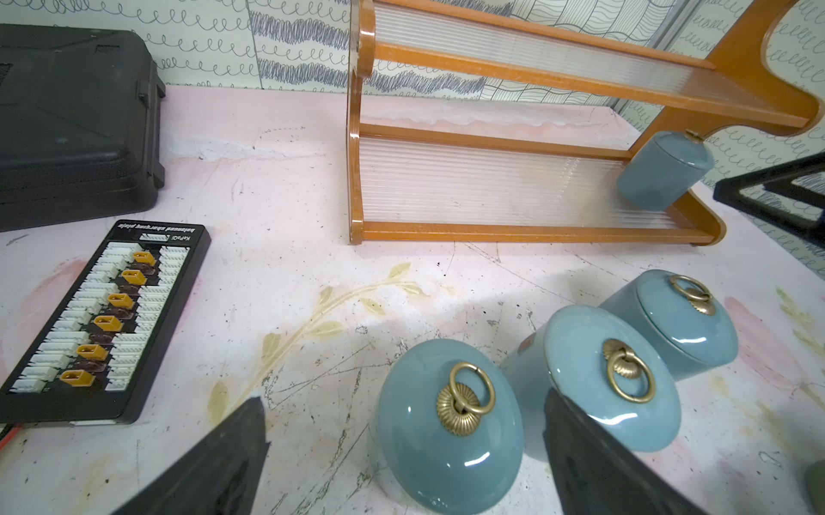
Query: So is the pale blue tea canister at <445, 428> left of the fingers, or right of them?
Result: Right
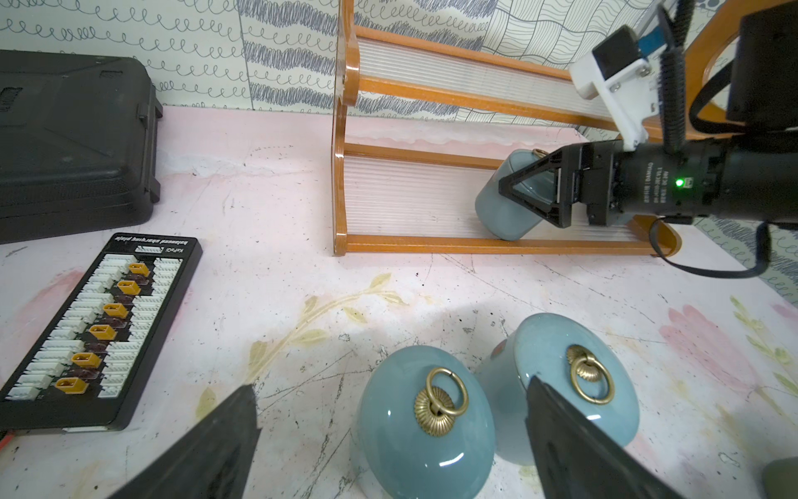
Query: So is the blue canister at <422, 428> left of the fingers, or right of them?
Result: Right
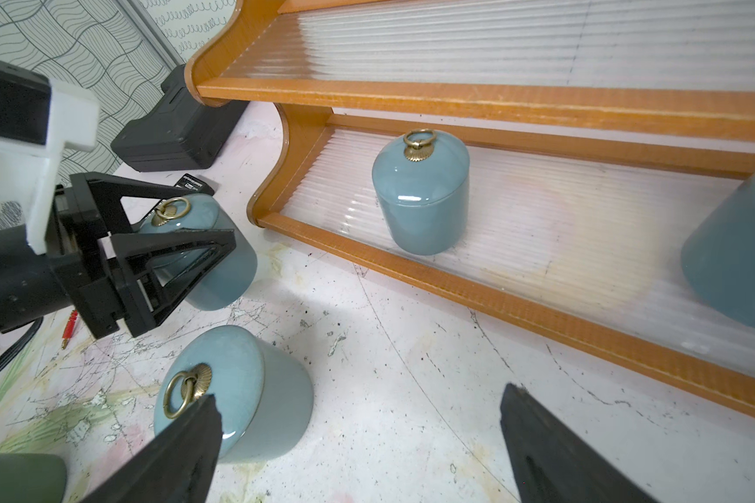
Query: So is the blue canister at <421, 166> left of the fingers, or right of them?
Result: Right
